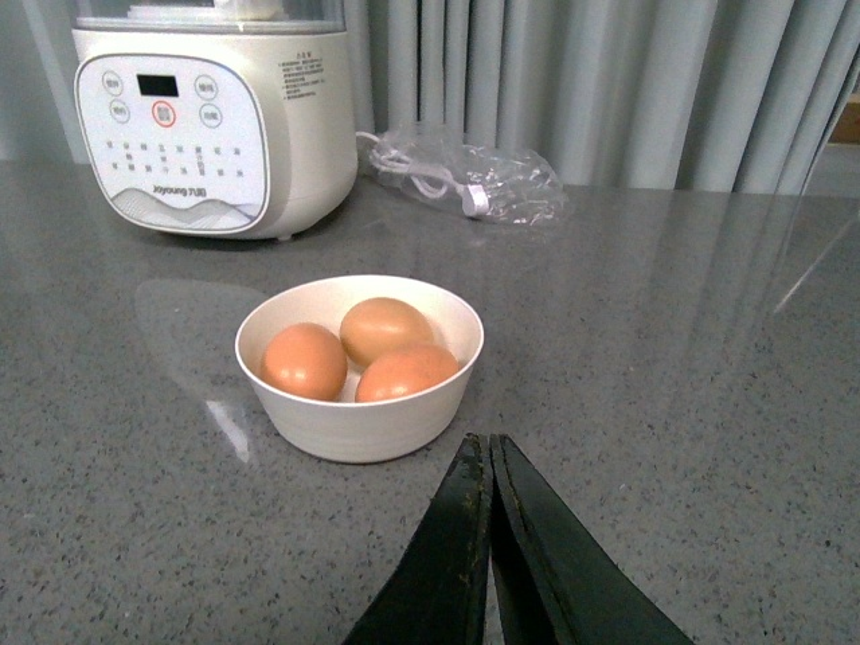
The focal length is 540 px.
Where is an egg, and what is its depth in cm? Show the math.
Pixel: (305, 356)
Edges: (267, 346), (346, 373)
Size in the image = sqrt((346 - 267)**2 + (373 - 346)**2) = 83 px
Actual size ~ 4.0 cm
Depth = focal length * actual size / size in the image = 540 * 4.0 / 83 = 26.0 cm
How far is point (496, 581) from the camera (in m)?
0.082
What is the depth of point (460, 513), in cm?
7.6
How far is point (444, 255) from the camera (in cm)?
45.9
